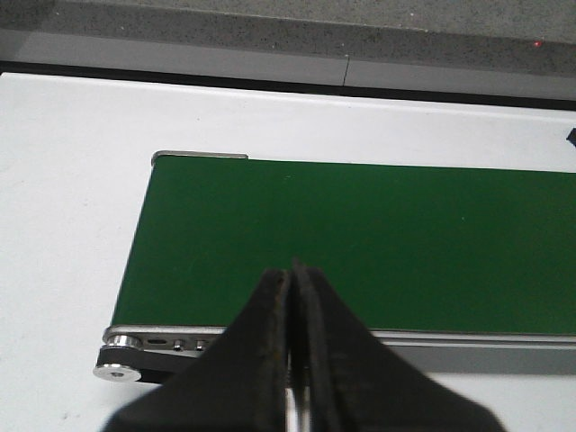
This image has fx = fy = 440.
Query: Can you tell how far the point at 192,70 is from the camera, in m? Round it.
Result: 0.54 metres.
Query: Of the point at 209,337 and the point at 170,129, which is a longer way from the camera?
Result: The point at 170,129.
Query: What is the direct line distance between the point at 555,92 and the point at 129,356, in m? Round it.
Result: 0.56 metres.
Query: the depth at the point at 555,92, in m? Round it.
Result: 0.55 metres.
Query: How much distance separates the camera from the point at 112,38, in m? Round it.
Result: 0.50 metres.
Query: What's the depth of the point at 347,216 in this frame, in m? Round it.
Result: 0.34 metres.
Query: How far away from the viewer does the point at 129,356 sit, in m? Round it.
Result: 0.26 metres.
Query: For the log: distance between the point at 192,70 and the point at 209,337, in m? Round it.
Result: 0.36 metres.
